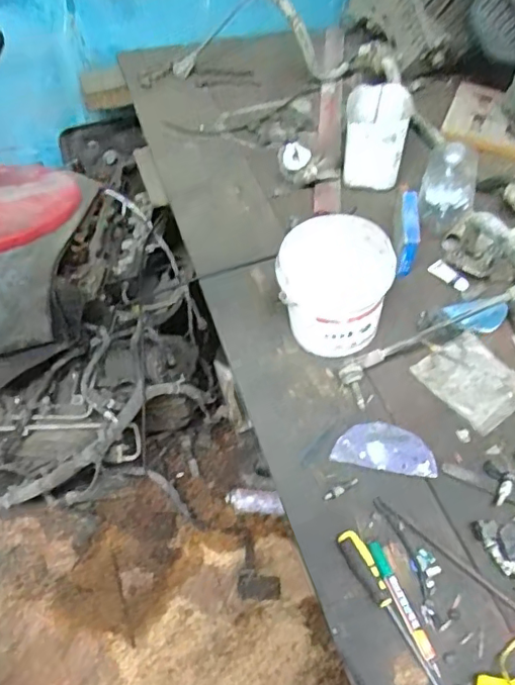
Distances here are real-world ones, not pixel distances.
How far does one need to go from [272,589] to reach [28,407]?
70.5 centimetres

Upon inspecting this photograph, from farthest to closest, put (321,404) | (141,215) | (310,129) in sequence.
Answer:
(141,215)
(310,129)
(321,404)

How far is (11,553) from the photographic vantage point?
1399mm

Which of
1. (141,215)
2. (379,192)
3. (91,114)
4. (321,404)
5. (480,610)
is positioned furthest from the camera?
(91,114)

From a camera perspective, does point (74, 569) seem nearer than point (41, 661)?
No

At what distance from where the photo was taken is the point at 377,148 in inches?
42.31

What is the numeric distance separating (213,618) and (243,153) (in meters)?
1.060

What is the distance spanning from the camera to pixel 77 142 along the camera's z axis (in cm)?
159.4

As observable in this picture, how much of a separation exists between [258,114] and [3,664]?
132.7 centimetres

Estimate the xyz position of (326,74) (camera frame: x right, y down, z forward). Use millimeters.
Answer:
(162, -631, 1345)

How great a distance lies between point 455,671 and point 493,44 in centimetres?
111.8

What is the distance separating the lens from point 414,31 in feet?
4.254

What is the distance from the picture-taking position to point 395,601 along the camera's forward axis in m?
0.665

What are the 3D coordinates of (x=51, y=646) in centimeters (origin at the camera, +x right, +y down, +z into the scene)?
(-46.0, 67.7, 126.9)

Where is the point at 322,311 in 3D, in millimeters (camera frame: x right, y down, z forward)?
(91, -43, 801)

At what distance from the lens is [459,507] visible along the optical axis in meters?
0.728

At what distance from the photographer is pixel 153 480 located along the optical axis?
4.855ft

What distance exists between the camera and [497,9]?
3.643 feet

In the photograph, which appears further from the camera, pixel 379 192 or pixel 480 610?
pixel 379 192

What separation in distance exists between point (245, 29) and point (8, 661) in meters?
1.562

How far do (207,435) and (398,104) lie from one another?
943 mm

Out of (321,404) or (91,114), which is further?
(91,114)

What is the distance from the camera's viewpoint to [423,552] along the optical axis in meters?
0.705
